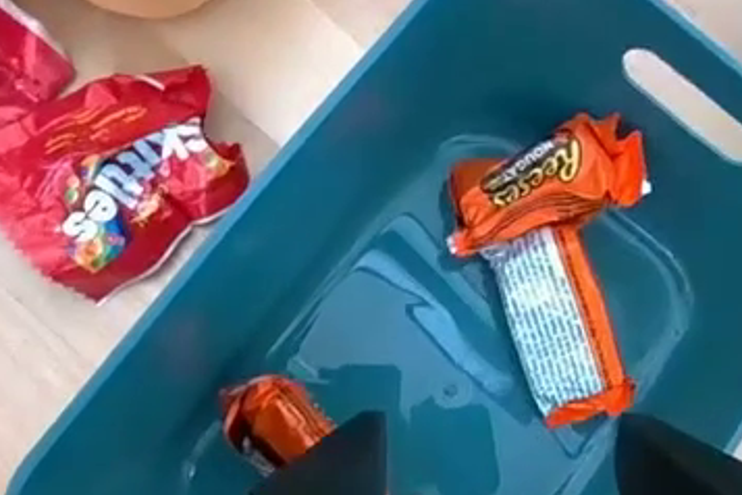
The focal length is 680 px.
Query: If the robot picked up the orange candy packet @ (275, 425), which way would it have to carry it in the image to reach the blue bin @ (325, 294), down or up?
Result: Up
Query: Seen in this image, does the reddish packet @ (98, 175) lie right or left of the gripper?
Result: Left
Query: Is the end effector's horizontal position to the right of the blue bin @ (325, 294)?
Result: Yep
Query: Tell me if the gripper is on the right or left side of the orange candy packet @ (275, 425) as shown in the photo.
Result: Right
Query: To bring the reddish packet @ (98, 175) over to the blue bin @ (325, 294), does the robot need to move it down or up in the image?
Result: Down
